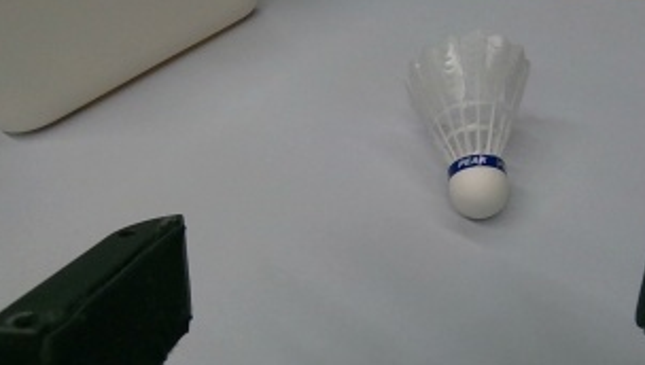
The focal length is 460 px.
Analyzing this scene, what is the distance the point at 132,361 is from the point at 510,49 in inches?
7.88

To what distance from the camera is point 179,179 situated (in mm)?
269

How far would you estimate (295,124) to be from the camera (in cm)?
28.4

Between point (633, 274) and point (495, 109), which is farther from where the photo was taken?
point (495, 109)

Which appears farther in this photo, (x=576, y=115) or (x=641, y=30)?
(x=641, y=30)

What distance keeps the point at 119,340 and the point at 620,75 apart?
281mm

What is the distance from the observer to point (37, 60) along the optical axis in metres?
0.320

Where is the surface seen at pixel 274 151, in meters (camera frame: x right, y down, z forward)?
(-0.026, -0.017, 0.268)

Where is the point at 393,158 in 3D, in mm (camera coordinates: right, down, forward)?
(37, -13, 239)

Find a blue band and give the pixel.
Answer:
(480,160)

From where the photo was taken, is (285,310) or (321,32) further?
(321,32)

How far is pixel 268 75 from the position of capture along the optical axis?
339 mm

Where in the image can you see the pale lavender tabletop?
[342,291]

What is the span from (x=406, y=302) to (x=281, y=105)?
0.171m

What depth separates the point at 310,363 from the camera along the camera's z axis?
167 mm

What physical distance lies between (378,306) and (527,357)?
0.056m

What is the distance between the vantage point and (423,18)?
352 mm

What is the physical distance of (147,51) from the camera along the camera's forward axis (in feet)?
1.205

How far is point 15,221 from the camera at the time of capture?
0.276 m
